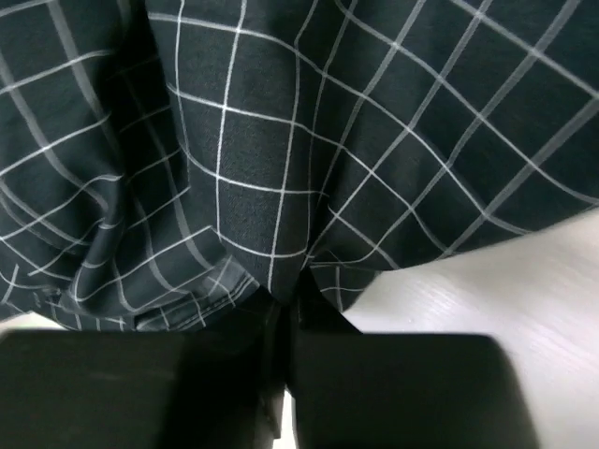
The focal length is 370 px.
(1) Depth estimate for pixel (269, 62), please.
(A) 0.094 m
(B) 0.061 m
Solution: A
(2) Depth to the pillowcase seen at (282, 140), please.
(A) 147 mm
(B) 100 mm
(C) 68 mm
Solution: B
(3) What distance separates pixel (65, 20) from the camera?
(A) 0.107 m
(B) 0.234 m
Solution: A
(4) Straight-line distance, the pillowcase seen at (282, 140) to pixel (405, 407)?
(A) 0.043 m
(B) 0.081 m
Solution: B
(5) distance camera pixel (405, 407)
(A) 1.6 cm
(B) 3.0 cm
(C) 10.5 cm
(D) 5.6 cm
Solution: B
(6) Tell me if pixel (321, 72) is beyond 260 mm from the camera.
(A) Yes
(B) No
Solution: B
